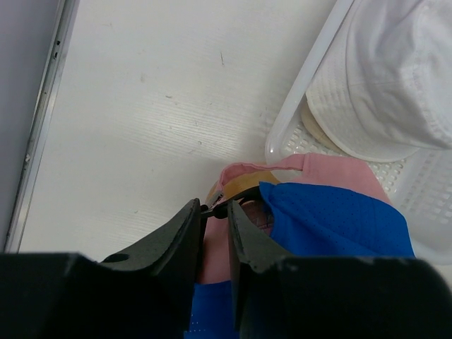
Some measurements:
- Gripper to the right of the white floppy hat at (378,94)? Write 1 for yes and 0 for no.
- 0
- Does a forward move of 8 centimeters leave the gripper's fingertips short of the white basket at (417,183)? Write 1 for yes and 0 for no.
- 1
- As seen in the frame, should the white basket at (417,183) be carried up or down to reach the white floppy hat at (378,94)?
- Up
